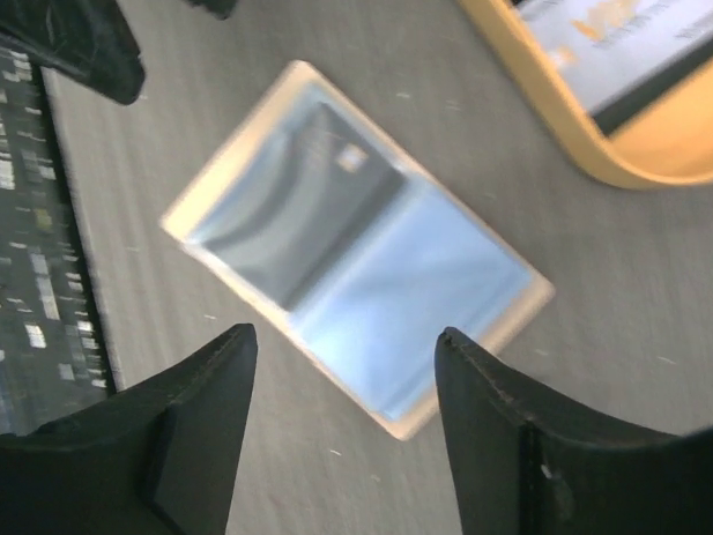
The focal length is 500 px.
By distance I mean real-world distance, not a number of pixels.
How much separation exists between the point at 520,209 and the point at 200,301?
0.530 ft

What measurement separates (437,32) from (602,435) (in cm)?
20.8

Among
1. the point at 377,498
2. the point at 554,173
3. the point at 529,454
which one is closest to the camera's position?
the point at 529,454

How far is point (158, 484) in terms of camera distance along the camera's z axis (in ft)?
0.230

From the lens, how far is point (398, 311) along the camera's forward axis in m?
0.232

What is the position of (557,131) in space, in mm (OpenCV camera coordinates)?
(86, -58, 214)

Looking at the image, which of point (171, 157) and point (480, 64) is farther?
point (171, 157)

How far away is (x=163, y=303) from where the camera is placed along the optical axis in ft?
0.835

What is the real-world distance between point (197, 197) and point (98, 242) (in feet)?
0.197

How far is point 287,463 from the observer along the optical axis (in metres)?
0.252

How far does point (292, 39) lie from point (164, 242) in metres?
0.117

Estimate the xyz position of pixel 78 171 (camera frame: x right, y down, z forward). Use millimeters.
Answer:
(-144, -49, 256)

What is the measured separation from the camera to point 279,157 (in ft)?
0.788

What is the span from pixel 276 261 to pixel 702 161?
7.41 inches

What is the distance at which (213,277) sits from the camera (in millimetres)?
250

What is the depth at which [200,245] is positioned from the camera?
0.244 m

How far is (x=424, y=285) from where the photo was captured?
0.754 feet

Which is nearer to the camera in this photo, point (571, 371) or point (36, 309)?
point (571, 371)

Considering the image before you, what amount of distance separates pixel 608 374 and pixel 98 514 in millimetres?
228

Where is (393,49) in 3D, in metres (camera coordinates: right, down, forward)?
(0.017, -0.101, 0.232)

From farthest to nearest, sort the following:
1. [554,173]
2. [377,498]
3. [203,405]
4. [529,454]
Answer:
[377,498] > [554,173] > [203,405] > [529,454]

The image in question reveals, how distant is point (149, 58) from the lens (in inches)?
9.73
